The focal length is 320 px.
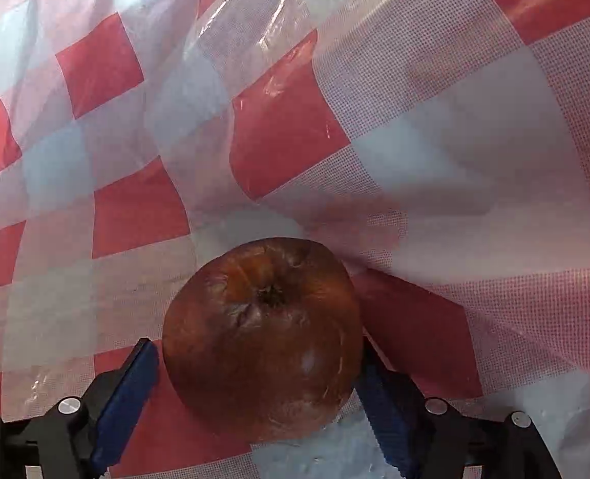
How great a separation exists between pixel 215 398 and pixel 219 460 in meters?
0.043

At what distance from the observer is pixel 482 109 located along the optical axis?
0.057 meters

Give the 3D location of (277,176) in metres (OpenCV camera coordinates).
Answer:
(-0.006, -0.023, 0.112)

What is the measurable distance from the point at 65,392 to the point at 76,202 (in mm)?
120

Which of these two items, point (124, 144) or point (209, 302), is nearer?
point (209, 302)

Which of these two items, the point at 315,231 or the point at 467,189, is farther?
the point at 315,231

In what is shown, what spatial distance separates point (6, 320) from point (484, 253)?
7.81 inches

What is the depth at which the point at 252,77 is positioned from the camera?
0.113m

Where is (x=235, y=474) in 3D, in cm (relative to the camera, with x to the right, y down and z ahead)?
(-1.8, 8.0, 8.4)

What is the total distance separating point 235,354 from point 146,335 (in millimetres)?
70

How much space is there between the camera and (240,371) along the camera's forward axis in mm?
65

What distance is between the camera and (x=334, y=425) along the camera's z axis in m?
0.099

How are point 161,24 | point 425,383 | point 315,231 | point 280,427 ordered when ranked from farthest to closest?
point 161,24, point 315,231, point 425,383, point 280,427

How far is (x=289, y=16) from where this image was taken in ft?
0.305

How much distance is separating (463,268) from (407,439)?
0.145ft

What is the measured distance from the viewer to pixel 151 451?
0.085 metres

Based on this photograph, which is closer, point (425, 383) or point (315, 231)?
point (425, 383)

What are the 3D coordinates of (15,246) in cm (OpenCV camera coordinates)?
(-16.9, 0.0, 13.7)

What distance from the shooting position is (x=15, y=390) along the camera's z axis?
0.085 meters

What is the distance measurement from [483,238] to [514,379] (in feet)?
0.122

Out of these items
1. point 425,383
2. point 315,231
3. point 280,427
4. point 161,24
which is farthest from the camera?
point 161,24

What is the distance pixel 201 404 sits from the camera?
7.1 cm

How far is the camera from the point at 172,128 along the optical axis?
0.499 ft
